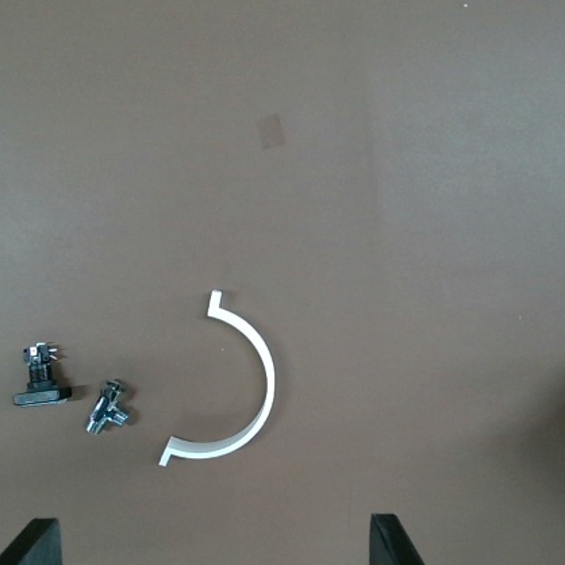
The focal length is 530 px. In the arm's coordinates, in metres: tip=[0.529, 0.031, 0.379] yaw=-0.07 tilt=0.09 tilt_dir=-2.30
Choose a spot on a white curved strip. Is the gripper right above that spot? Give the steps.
White curved strip: at (185, 449)
Going straight down, the gripper lands at: (263, 329)
Offset right in the picture ≈ -0.083 m
Offset up in the picture ≈ -0.126 m
Picture right, in the arm's axes = (cos(yaw), sin(yaw)) = (cos(-0.07), sin(-0.07)) = (0.998, -0.070)
Picture up, in the arm's axes = (-sin(yaw), cos(yaw)) = (0.070, 0.998)
Move = offset right · picture right + offset up · picture up = -0.083 · (0.998, -0.070) + (-0.126) · (0.070, 0.998) = (-0.092, -0.120) m
Goal = tip + move = (0.529, 0.031) + (-0.092, -0.120) = (0.437, -0.089) m
Distance to move = √((-0.092)² + (-0.120)²) = 0.151 m
Lined up (within 0.02 m)? 0.151 ≥ 0.02, so no
